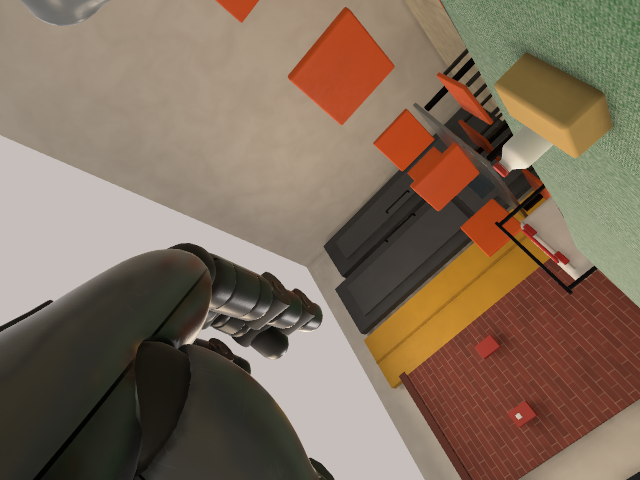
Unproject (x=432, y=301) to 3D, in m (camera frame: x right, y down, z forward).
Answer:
(1.392, 0.761, 5.262)

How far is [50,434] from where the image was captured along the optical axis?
0.06m

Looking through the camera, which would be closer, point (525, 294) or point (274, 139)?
point (525, 294)

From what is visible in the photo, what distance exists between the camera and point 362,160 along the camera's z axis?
5.92m

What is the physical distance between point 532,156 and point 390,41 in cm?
415.5

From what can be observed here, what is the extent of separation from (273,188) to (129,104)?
6.611 ft

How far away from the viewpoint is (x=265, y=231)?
6.06 metres

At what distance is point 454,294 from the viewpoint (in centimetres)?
511.5

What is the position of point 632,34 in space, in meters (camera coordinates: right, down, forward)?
(0.456, -0.300, 0.621)

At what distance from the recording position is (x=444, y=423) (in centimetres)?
470.6

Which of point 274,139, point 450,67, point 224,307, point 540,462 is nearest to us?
point 224,307

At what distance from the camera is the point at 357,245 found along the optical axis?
6.22m

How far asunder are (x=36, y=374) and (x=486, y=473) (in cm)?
513.6

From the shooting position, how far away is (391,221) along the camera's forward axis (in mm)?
6031

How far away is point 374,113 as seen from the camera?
546.0 centimetres

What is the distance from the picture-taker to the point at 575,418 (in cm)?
399.0

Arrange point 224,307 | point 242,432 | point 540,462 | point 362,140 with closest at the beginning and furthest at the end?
point 242,432 < point 224,307 < point 540,462 < point 362,140

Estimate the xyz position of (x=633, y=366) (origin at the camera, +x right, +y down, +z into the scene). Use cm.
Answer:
(283.7, 114.5, 384.9)

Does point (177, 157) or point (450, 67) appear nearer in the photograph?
point (450, 67)

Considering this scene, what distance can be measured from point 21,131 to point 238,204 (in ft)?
7.87

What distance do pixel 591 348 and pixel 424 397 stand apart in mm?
1814

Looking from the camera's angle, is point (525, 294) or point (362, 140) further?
point (362, 140)

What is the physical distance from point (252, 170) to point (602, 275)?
3979mm
